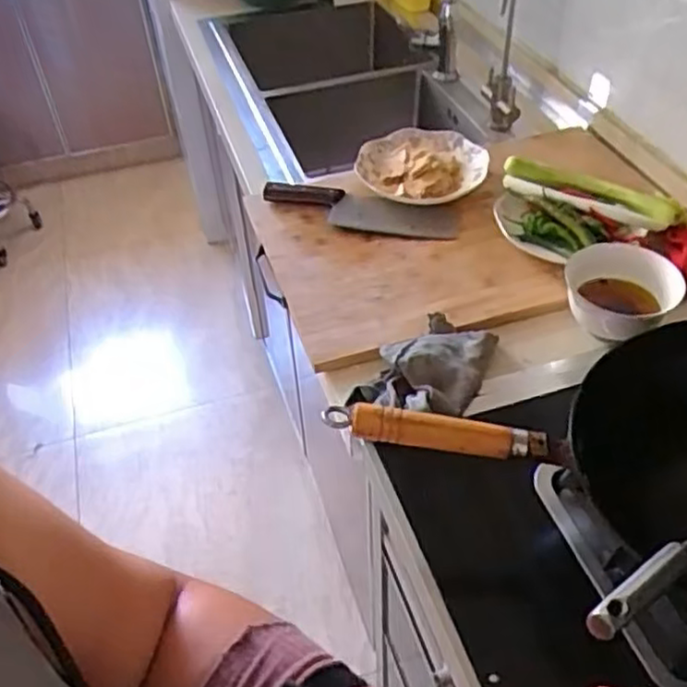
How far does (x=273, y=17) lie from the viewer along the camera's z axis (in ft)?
5.111

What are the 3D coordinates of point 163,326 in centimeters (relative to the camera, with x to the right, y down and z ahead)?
(-54.5, -5.2, 213.4)

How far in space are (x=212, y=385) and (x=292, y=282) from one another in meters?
1.027

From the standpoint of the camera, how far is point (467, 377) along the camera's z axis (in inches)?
31.33

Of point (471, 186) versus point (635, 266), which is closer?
point (635, 266)

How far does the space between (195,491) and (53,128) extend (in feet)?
5.646

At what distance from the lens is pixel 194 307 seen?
2.144 meters

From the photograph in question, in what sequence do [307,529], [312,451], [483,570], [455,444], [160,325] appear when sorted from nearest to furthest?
[455,444] → [483,570] → [307,529] → [312,451] → [160,325]

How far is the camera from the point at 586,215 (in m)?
0.946

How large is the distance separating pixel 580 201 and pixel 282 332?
981mm

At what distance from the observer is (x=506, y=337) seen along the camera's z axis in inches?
34.49

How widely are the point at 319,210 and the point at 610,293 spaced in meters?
0.424

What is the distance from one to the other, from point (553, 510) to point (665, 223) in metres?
0.430

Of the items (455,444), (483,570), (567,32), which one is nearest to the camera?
(455,444)

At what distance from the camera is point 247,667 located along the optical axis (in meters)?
0.357

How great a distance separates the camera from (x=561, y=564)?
738 mm

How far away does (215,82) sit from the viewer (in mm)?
1603

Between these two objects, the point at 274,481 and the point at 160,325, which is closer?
the point at 274,481

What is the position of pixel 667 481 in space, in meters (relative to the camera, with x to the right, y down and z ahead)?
(0.315, 0.134, 0.684)

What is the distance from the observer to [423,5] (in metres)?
1.583

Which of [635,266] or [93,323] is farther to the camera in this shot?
[93,323]

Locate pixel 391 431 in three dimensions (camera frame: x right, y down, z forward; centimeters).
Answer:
(4.1, 7.4, 59.3)

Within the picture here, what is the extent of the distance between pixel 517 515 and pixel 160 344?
155.7cm
